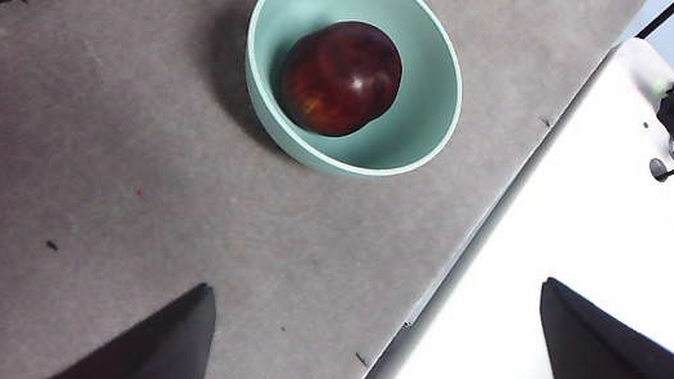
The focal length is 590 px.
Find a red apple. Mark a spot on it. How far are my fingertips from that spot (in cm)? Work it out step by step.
Where the fingertips would meet: pixel (384, 297), depth ≈ 12.3 cm
Red apple: pixel (342, 70), depth ≈ 29.1 cm
Ahead = object depth - fingertip depth = 29.1 - 12.3 = 16.8 cm
Right of the fingertips ≈ -2.0 cm
Down from the fingertips ≈ -7.2 cm
Distance = √(ahead² + right² + down²) = √(16.8² + (-2.0)² + (-7.2)²) = 18.4 cm
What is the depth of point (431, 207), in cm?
35.9
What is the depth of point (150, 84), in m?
0.30
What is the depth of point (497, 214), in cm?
38.4
